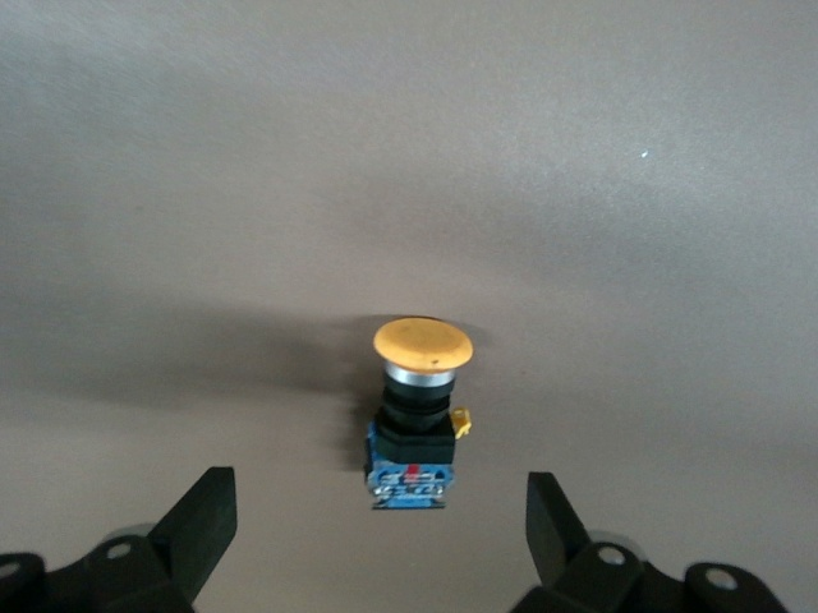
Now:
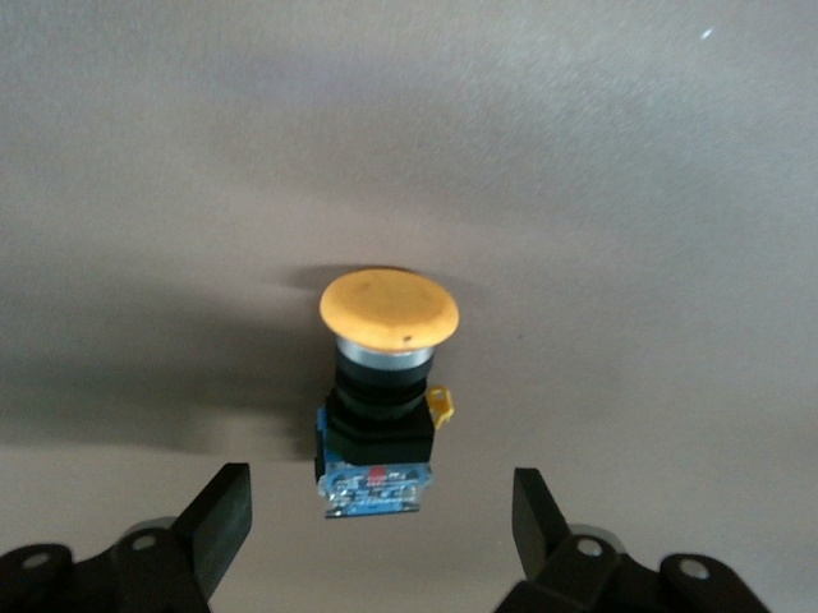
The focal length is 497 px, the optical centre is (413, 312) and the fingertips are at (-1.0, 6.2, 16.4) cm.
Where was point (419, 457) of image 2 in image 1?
[445, 459]
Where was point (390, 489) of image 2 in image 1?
[422, 486]
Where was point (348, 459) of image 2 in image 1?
[390, 458]
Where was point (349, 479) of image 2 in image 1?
[391, 475]
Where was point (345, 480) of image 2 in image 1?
[388, 476]
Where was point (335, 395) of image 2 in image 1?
[382, 410]
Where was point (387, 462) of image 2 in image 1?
[421, 462]
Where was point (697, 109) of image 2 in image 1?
[645, 203]
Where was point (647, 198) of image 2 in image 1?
[615, 267]
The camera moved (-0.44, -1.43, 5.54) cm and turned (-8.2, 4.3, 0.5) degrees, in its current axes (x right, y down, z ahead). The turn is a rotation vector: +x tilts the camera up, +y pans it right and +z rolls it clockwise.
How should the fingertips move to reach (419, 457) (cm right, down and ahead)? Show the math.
In image 1: (445, 459)
Lens distortion: small
Corrected for the turn = (445, 459) rotated by (8.2, -4.3, -0.5) degrees = (408, 384)
Shift in y = 384 - 457 = -73 px
Pixels from centre = 384 - 312 = 72 px
Depth = (focal length · move down - pixels from centre · move ahead) / shift = (497 · (-1.43) - 72 · 5.54) / (-73) = (-710.71 - 398.88) / (-73) = -1109.59 / (-73) = 15.2 cm
Right of the camera = (x - centre x) · depth / focal length = (419 - 413) · 15.2 / 497 = 0.2 cm
Down from the camera = (y - centre y) · depth / focal length = (457 - 312) · 15.2 / 497 = 4.4 cm
Offset = (right, down, depth) - fingertips = (0.2, 4.4, 15.2) - (-1.0, 6.2, 16.4) = (1.2, -1.8, -1.2) cm
Would closing now pinch that exact spot? no
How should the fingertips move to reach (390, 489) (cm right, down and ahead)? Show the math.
In image 1: (422, 486)
Lens distortion: small
Corrected for the turn = (422, 486) rotated by (8.2, -4.3, -0.5) degrees = (386, 410)
Shift in y = 410 - 489 = -79 px
Pixels from centre = 410 - 312 = 98 px
Depth = (focal length · move down - pixels from centre · move ahead) / shift = (497 · (-1.43) - 98 · 5.54) / (-79) = (-710.71 - 542.92) / (-79) = -1253.63 / (-79) = 15.9 cm
Right of the camera = (x - centre x) · depth / focal length = (390 - 413) · 15.9 / 497 = -0.7 cm
Down from the camera = (y - centre y) · depth / focal length = (489 - 312) · 15.9 / 497 = 5.7 cm
Offset = (right, down, depth) - fingertips = (-0.7, 5.7, 15.9) - (-1.0, 6.2, 16.4) = (0.3, -0.5, -0.5) cm
Would closing now pinch that exact spot? yes
